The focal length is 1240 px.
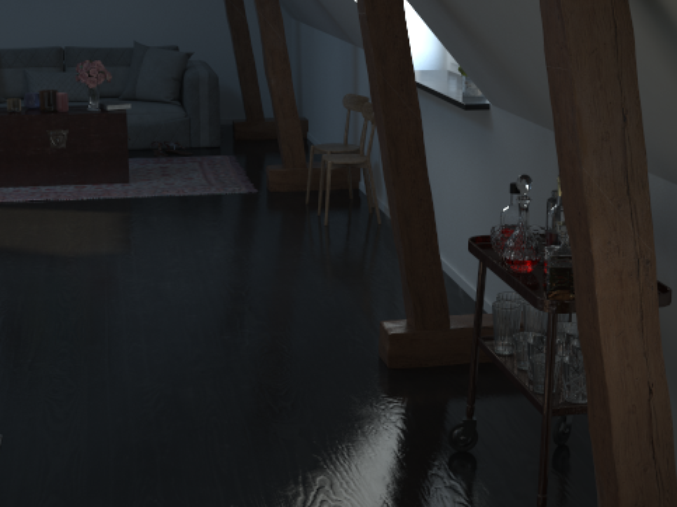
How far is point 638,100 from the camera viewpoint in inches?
103

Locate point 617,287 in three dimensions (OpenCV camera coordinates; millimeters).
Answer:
(616, 76, 2719)

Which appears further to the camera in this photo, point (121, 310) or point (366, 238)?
point (366, 238)

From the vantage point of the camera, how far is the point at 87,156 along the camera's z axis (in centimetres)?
853

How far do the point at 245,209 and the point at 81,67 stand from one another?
1695 millimetres

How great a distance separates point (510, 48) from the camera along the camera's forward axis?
4.23m

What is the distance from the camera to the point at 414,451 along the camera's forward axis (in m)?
4.15

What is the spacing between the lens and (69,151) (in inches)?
335

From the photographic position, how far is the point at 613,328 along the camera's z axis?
108 inches

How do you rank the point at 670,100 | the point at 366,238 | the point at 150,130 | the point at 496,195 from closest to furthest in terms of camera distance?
the point at 670,100
the point at 496,195
the point at 366,238
the point at 150,130

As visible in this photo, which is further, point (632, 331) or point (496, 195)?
point (496, 195)

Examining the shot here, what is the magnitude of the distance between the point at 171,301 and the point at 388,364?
53.7 inches

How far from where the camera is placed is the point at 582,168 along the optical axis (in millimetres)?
2634

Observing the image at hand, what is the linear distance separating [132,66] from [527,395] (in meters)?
7.34

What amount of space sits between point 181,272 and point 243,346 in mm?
1246

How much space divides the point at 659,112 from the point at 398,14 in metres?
1.57

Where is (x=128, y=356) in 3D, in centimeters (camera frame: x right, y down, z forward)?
(-85, 42, 511)

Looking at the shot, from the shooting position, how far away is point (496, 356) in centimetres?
382

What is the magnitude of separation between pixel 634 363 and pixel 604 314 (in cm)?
14

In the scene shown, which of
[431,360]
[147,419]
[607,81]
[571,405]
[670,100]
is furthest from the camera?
[431,360]

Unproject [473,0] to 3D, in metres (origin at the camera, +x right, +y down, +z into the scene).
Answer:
(0.46, -0.86, 4.17)

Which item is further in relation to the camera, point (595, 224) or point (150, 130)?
point (150, 130)

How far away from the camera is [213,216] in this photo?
7623mm
